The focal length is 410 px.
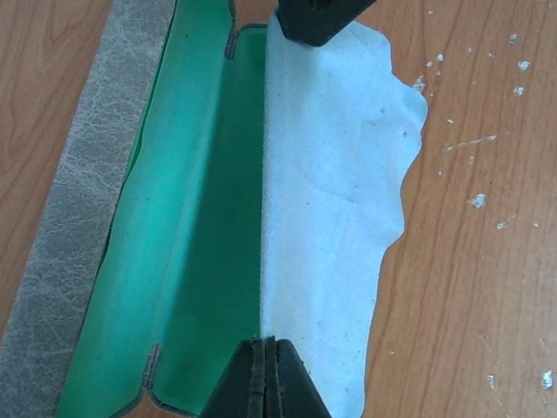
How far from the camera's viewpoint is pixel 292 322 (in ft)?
0.397

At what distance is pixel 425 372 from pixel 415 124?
0.318ft

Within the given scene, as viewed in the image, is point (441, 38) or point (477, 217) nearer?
point (477, 217)

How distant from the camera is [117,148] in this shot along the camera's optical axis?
9.6 centimetres

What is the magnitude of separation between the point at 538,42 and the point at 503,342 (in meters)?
0.127

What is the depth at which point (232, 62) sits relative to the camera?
175 mm

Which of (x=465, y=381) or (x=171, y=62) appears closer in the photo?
(x=171, y=62)

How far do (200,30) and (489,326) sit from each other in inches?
5.91

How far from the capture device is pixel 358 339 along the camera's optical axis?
0.473ft

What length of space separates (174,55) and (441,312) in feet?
0.427

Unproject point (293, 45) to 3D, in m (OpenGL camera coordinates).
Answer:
(0.005, 0.055, -0.138)

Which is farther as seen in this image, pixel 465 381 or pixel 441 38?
pixel 441 38

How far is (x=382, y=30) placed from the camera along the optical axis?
0.621 feet

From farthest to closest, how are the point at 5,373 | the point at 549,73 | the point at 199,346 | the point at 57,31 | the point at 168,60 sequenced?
the point at 57,31 > the point at 549,73 > the point at 199,346 > the point at 168,60 > the point at 5,373

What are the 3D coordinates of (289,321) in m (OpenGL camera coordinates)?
(0.003, -0.034, -0.120)

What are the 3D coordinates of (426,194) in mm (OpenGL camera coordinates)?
(60, 6, -166)

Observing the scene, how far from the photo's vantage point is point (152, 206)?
0.429 feet

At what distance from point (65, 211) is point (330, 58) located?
0.338 ft

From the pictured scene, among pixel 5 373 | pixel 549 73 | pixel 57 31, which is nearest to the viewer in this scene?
pixel 5 373

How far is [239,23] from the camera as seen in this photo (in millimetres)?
199

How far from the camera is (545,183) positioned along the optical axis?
0.534ft

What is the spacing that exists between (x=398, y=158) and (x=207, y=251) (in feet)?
0.269

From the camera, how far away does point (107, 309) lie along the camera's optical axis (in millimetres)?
102
